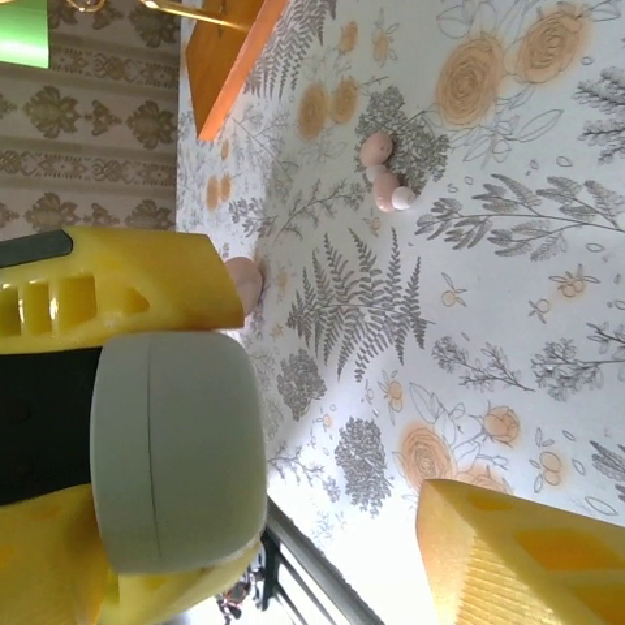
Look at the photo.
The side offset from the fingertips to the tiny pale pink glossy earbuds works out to 7.1 centimetres right.
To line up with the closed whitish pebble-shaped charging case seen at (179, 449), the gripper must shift left.
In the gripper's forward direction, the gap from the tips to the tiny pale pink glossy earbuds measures 21.6 centimetres.
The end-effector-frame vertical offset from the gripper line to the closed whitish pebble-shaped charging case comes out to 2.3 centimetres up.
